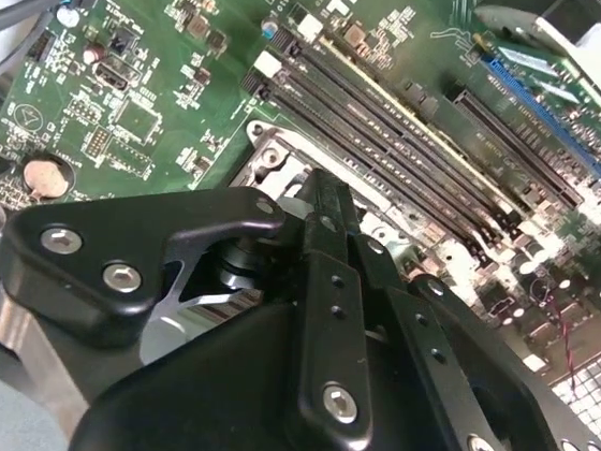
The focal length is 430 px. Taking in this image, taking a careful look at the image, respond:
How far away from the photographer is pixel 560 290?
9.51 inches

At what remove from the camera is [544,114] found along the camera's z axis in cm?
18.5

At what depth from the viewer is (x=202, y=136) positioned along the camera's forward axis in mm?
198

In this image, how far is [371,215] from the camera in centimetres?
21.7

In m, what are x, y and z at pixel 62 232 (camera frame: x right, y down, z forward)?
(-0.041, 0.001, 0.073)

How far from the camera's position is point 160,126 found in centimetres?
19.5

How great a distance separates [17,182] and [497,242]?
0.796 feet

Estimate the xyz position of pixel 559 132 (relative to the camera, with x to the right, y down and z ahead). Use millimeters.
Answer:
(118, -42, 192)

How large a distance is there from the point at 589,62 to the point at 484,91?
7.6 cm

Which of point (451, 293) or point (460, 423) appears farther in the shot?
point (451, 293)

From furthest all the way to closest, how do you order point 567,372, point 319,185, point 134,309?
point 567,372 → point 319,185 → point 134,309

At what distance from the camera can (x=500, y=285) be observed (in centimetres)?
24.9

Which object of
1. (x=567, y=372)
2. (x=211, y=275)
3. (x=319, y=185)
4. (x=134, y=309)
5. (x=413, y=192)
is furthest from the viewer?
(x=567, y=372)

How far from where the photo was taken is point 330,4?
0.171 metres

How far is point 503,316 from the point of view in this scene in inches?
9.83

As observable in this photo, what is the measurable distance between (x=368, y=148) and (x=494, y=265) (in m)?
0.090

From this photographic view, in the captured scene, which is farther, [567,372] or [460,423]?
[567,372]

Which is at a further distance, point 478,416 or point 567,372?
point 567,372

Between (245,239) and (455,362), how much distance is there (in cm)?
5.4

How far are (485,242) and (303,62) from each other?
5.13 inches

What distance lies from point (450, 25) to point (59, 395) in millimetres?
186

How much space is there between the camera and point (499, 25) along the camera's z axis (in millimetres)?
143

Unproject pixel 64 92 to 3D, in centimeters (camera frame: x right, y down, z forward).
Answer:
(-10.5, -5.9, 18.5)
